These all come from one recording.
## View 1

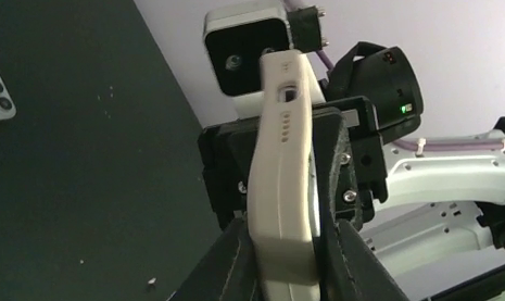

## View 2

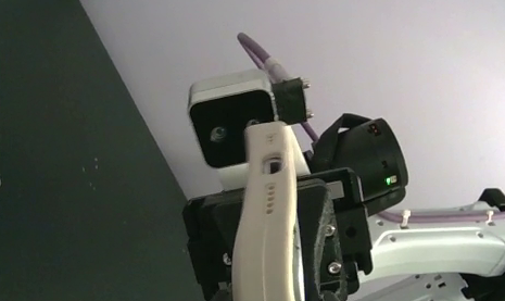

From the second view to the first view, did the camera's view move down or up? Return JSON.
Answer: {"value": "down"}
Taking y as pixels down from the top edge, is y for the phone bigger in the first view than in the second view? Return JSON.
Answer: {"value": "no"}
